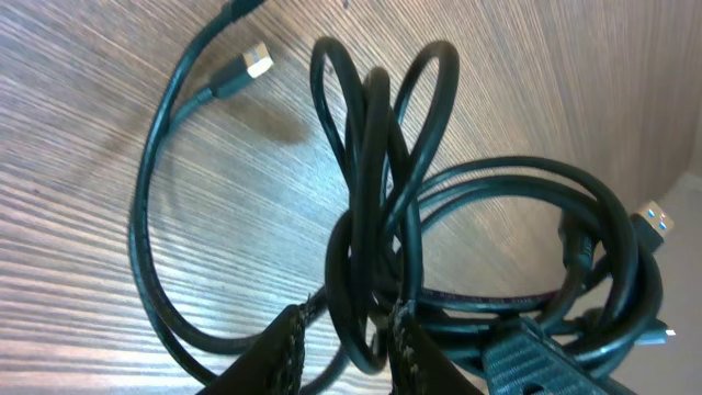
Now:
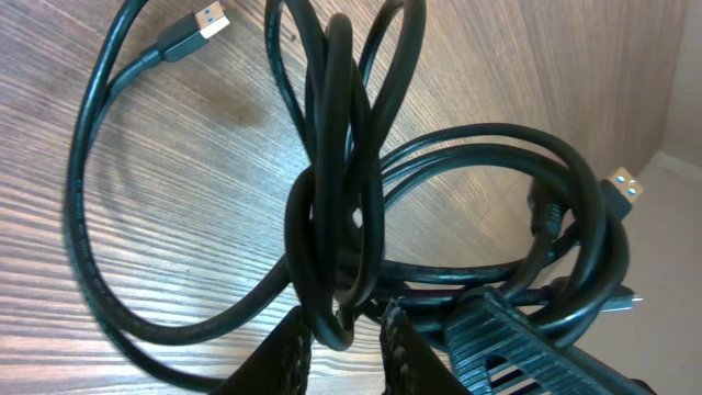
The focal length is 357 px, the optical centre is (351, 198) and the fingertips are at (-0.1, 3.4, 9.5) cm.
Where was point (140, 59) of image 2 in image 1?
[196, 97]
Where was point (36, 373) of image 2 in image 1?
[82, 381]
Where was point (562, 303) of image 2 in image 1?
[596, 335]
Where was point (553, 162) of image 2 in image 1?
[583, 196]
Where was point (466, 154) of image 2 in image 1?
[498, 184]
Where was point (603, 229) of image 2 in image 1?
[636, 264]
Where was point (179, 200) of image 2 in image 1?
[219, 220]
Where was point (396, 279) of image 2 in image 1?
[434, 307]
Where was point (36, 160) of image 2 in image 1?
[99, 185]
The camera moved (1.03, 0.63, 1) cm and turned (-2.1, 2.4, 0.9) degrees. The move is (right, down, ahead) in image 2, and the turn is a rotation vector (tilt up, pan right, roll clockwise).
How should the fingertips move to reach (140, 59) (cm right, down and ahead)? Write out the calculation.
In image 1: (196, 97)
Lens distortion: small
Corrected for the turn = (196, 97) rotated by (2.1, -2.4, -0.9) degrees = (174, 83)
Parallax in x = 174 - 140 = 34 px
Pixels from centre = 174 - 351 = -177 px
Depth = (focal length * move right - pixels from centre * move ahead) / parallax = (357 * 1.03 - (-177) * 1) / 34 = (367.71 - (-177)) / 34 = 544.71 / 34 = 16.0 cm
Right of the camera: about -9.6 cm
Down from the camera: about -6.3 cm
From the fingertips = (right, down, depth) - fingertips = (-9.6, -6.3, 16.0) - (-0.1, 3.4, 9.5) = (-9.5, -9.7, 6.5) cm
If I closed now, would that point be between the fingertips? no
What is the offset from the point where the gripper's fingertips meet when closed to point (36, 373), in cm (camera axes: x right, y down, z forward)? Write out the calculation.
In image 1: (82, 381)
Lens distortion: small
Corrected for the turn = (82, 381) rotated by (2.1, -2.4, -0.9) degrees = (66, 375)
Parallax in x = 66 - 36 = 30 px
Pixels from centre = 66 - 351 = -285 px
Depth = (focal length * move right - pixels from centre * move ahead) / parallax = (357 * 1.03 - (-285) * 1) / 30 = (367.71 - (-285)) / 30 = 652.71 / 30 = 21.8 cm
Right of the camera: about -19.5 cm
Down from the camera: about 10.8 cm
From the fingertips = (right, down, depth) - fingertips = (-19.5, 10.8, 21.8) - (-0.1, 3.4, 9.5) = (-19.4, 7.4, 12.3) cm
If I closed now, would that point be between the fingertips? no
